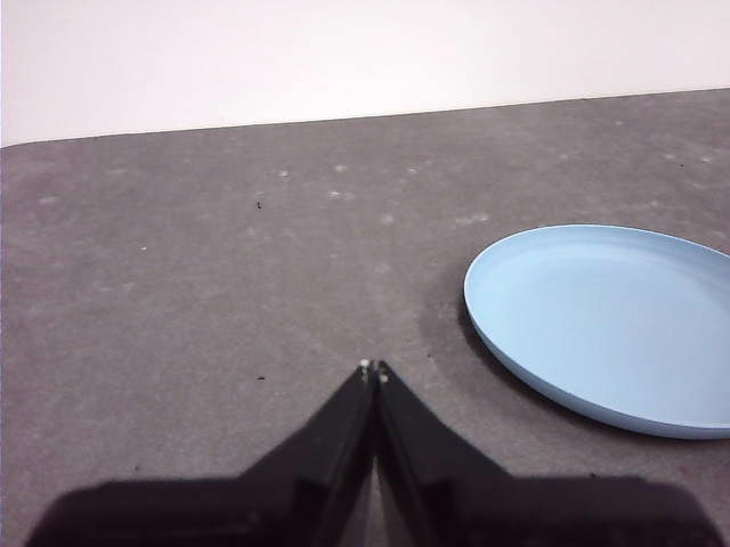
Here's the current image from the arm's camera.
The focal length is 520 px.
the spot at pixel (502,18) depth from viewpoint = 73 centimetres
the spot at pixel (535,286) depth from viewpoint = 37 centimetres
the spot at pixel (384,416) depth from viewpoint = 10 centimetres
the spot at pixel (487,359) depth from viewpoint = 31 centimetres
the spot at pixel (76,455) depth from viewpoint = 26 centimetres
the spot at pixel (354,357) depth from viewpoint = 32 centimetres
